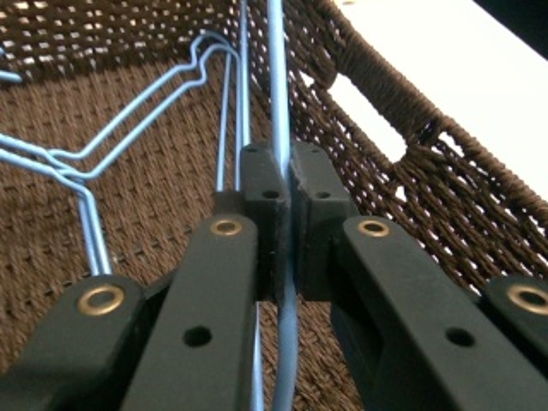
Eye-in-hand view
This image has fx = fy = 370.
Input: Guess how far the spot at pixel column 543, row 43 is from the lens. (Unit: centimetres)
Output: 69.2 cm
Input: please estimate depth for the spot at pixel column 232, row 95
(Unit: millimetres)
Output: 341 mm
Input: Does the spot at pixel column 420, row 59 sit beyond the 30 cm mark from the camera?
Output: yes
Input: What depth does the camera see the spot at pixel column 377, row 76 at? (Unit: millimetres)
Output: 248 mm
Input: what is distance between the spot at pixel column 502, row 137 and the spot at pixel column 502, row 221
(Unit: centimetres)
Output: 29.1 cm
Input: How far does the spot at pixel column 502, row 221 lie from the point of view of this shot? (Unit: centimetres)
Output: 21.4 cm
